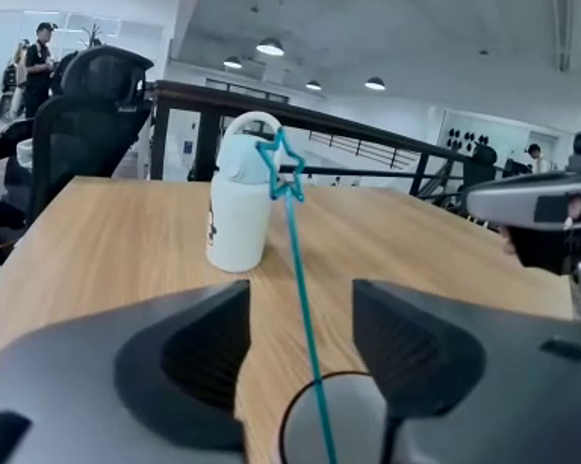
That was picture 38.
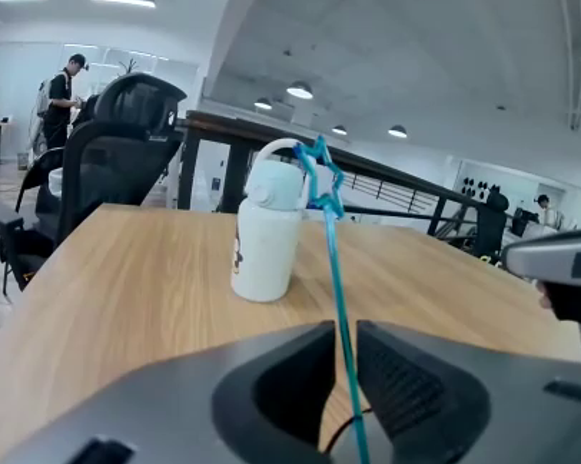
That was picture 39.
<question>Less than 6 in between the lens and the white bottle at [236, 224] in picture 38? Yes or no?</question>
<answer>No</answer>
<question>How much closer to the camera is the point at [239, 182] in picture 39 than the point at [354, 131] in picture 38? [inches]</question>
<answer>7.0 in</answer>
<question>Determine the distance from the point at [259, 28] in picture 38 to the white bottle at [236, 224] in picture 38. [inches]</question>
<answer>235.8 in</answer>
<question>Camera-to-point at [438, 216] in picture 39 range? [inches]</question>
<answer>50.9 in</answer>
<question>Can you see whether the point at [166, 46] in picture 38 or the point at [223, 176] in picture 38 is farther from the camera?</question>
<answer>The point at [166, 46] in picture 38</answer>
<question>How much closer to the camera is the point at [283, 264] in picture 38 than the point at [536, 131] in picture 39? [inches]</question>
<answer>80.7 in</answer>
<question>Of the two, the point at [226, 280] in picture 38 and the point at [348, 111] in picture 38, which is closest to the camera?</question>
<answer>The point at [226, 280] in picture 38</answer>
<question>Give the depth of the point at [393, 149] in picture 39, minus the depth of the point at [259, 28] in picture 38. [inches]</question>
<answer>82.9 in</answer>
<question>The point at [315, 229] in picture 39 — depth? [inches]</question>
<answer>25.0 in</answer>
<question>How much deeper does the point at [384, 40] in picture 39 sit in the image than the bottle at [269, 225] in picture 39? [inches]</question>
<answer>94.6 in</answer>
